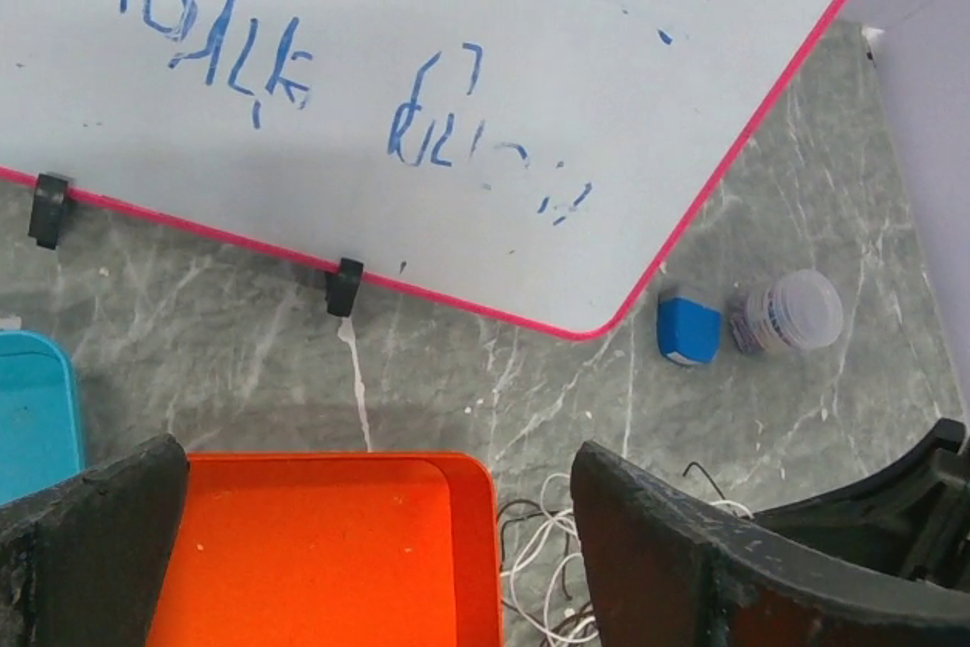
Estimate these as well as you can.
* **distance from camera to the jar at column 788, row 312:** 47.9 centimetres
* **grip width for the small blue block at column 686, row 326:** 4.8 centimetres
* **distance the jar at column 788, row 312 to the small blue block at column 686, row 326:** 7.5 centimetres
